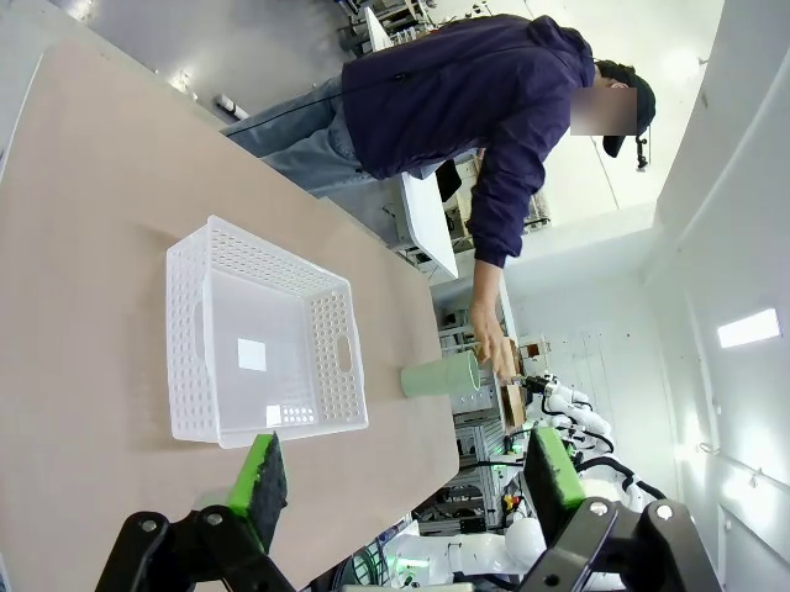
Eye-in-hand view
1. pos of the mint-green cup relative to cam, x right, y down, z forward, in m
(0.119, 0.148, 0.892)
2. pos of the white sticker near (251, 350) relative to cam, x right, y down, z forward, in m
(-0.172, 0.058, 0.516)
